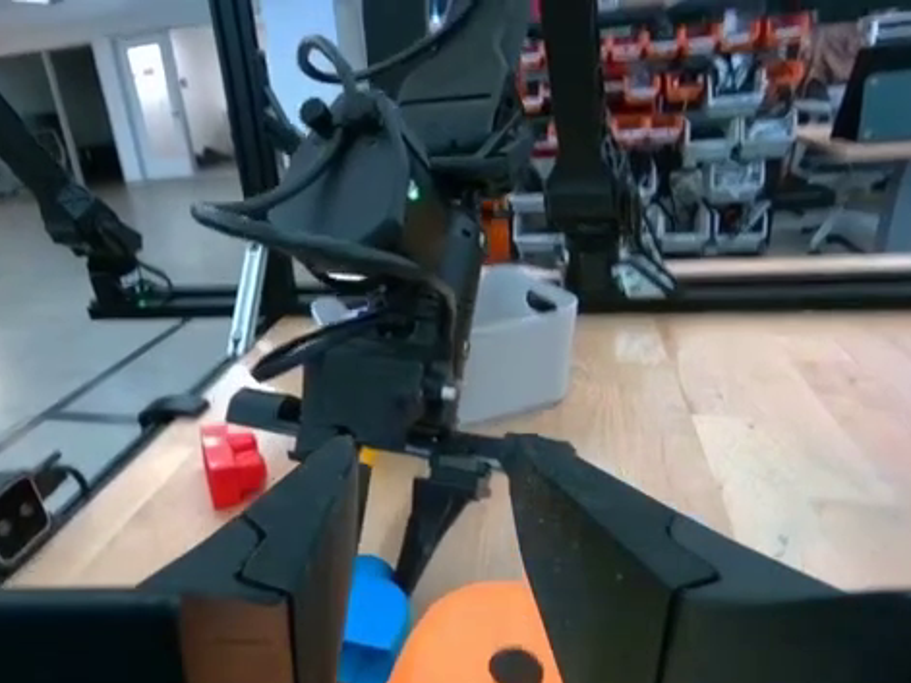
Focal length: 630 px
Q1. Looking at this wrist-camera photo, should the end effector go up or down to be pointed right at the blue block at (378, 612)?
A1. The answer is down.

Q2. how much further does the gripper need to advance to be level with the blue block at (378, 612)
Round it.
A2. The blue block at (378, 612): 0.13 m.

